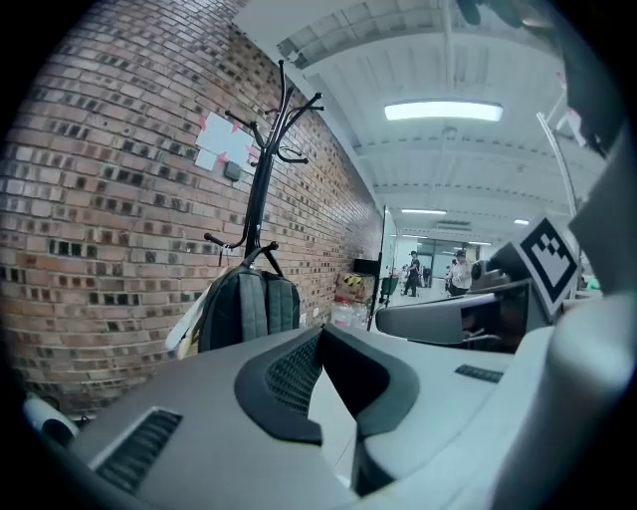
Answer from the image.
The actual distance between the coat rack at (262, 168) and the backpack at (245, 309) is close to 16.3 inches.
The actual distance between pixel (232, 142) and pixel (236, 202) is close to 12.9 inches.
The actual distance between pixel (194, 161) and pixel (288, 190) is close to 25.0 inches.
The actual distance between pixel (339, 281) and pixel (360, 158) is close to 79.4 inches.
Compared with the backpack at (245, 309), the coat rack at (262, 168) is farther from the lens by 5.1 inches.
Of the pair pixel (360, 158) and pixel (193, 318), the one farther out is pixel (360, 158).
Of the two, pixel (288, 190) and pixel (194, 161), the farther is pixel (288, 190).
